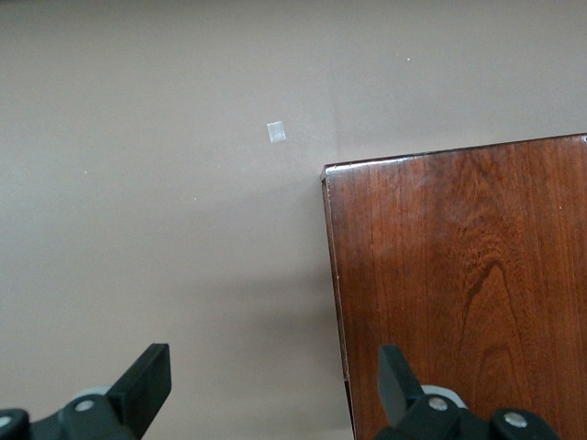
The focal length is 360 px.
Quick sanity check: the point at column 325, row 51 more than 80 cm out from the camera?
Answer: No.
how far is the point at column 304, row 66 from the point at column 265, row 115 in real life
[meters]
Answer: 0.096 m.
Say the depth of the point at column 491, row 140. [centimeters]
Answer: 54.4 cm.
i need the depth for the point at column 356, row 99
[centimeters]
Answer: 54.5 cm.
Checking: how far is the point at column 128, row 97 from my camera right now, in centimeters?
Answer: 55.5 cm.
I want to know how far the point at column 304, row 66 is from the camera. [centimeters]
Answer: 54.3 cm.
